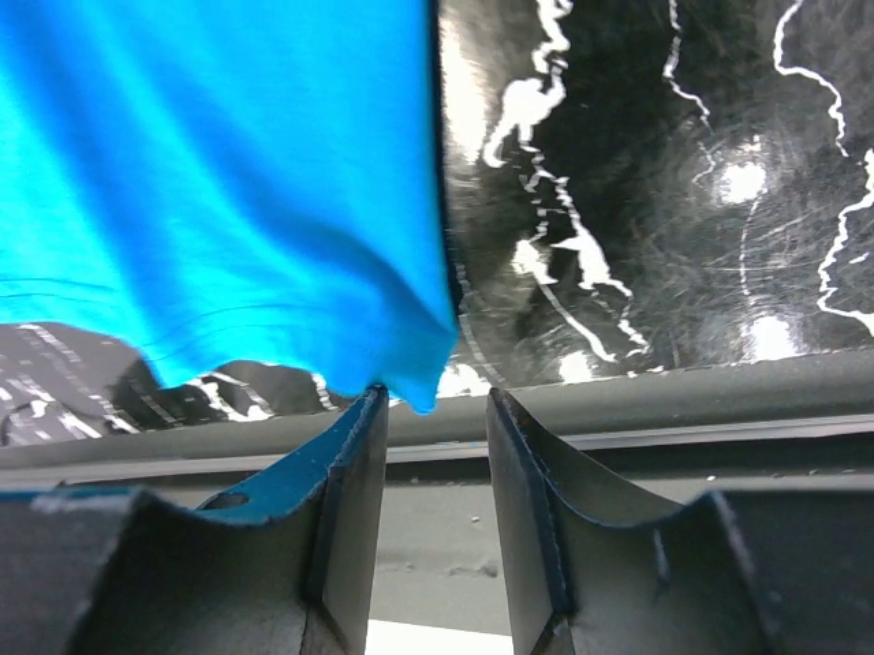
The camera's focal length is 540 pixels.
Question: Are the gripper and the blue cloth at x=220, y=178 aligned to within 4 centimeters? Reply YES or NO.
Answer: NO

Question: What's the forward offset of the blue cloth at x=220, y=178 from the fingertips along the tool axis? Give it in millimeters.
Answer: 38

